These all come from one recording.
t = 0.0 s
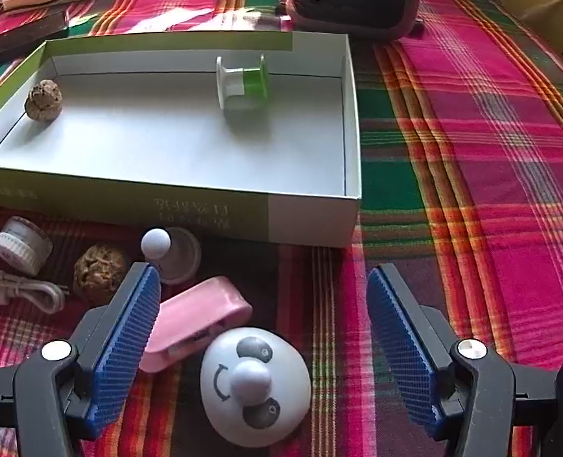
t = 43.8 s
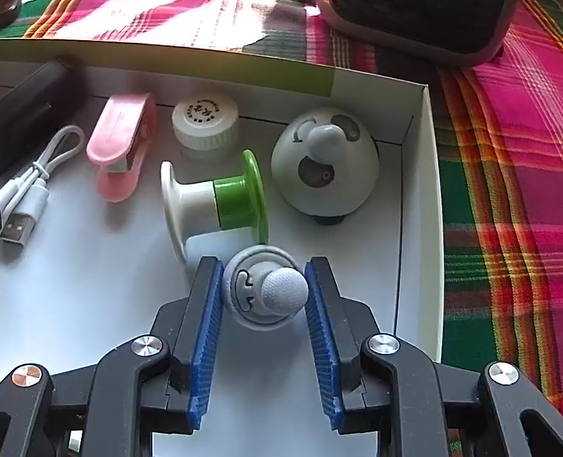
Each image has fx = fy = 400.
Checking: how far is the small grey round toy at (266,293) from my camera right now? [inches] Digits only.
4
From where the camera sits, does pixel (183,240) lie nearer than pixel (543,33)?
Yes.
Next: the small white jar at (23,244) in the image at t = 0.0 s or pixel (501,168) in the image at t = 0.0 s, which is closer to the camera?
small white jar at (23,244) in the image at t = 0.0 s
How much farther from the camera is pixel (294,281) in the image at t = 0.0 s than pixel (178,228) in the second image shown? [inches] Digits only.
2
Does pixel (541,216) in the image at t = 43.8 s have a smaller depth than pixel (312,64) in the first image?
Yes.
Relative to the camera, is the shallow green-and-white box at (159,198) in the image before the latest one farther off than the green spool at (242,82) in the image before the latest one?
No.
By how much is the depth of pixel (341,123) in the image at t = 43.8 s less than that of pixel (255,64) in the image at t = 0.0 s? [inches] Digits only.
5
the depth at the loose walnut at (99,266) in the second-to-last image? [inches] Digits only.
6
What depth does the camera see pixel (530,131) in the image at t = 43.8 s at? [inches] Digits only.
7
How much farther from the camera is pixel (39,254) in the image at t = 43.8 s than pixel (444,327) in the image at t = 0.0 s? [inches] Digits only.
2
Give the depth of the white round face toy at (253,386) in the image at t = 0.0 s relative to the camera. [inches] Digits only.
5
